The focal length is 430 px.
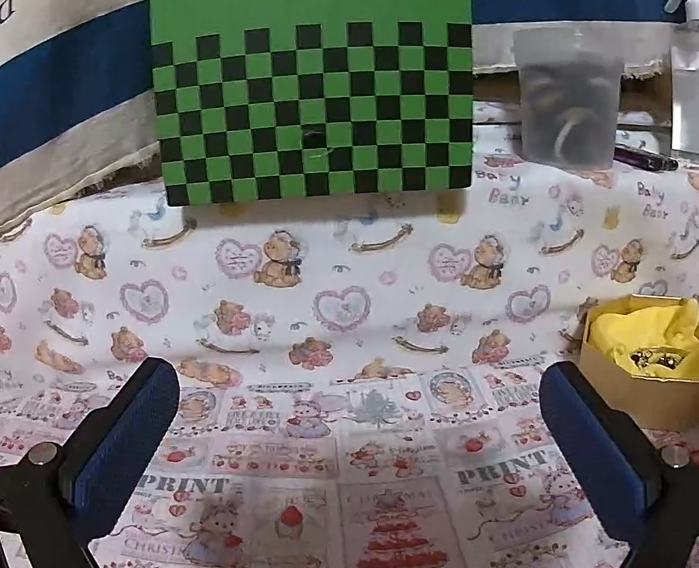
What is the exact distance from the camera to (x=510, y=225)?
26.6 cm

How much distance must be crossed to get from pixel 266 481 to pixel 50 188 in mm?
237

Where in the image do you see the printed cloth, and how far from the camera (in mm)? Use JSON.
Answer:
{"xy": [331, 317], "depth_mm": 277}

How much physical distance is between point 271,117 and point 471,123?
0.11m

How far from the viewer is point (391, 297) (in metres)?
0.28

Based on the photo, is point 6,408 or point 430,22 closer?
point 430,22

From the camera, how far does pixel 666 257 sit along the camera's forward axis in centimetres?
28.1

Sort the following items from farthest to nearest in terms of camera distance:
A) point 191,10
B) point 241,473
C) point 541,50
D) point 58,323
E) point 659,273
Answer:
point 659,273, point 58,323, point 541,50, point 241,473, point 191,10

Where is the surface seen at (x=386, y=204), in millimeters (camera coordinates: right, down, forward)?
(22, -47, 253)

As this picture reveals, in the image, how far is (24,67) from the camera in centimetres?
18.7

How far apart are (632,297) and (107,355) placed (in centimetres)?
41.2

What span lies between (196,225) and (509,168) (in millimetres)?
209

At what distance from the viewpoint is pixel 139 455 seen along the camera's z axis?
0.09 metres

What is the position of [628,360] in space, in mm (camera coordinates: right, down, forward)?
(174, 53, 225)

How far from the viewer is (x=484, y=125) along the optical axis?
13.64 inches

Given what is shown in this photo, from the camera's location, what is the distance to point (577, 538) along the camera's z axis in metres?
0.16

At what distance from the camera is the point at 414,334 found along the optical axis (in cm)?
29.3

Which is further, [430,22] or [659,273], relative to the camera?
[659,273]

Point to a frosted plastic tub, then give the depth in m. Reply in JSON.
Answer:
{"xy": [568, 93], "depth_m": 0.254}
